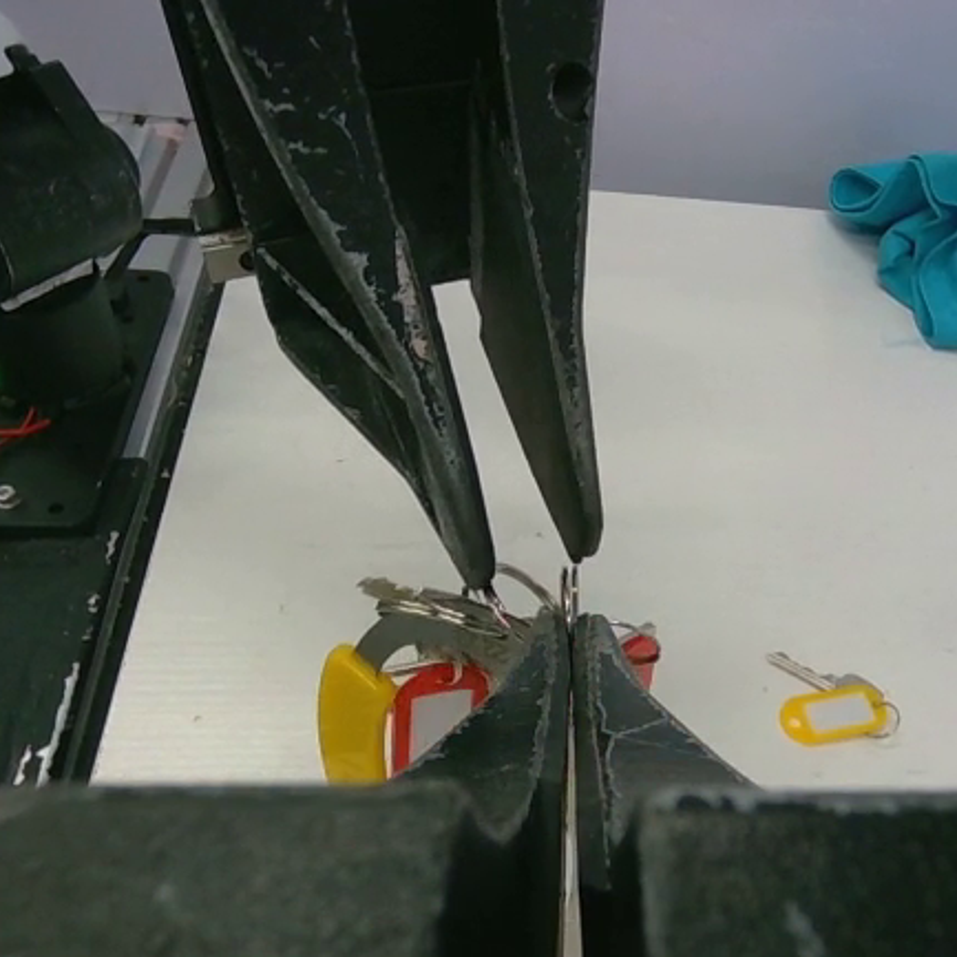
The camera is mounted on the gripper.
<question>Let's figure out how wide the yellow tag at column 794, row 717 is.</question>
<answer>23mm.</answer>
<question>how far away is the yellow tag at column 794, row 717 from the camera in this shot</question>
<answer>369mm.</answer>
